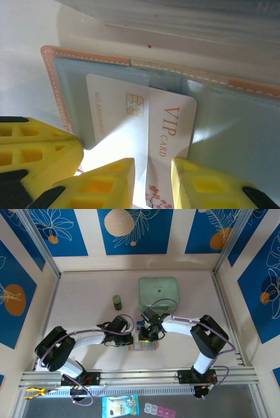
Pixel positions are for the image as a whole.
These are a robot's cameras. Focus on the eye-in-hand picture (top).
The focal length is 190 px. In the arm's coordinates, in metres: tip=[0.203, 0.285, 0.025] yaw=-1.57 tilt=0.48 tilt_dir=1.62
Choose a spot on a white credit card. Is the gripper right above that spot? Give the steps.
White credit card: at (166, 115)
Where the gripper would land: (156, 162)
Gap right in the image ≈ 0.004 m
Gap up in the image ≈ 0.029 m
Image right, in the arm's axes = (cos(yaw), sin(yaw)) = (cos(-1.57), sin(-1.57)) = (0.001, -1.000)
Image up, in the arm's axes = (-sin(yaw), cos(yaw)) = (1.000, 0.001)
Move = gap right · image right + gap up · image up = 0.004 · (0.001, -1.000) + 0.029 · (1.000, 0.001) = (0.029, -0.004) m
Goal = tip + move = (0.203, 0.285) + (0.029, -0.004) = (0.232, 0.281) m
Length of the move = √(0.029² + (-0.004)²) = 0.029 m
Lined up (within 0.02 m)? 0.029 ≥ 0.02, so no
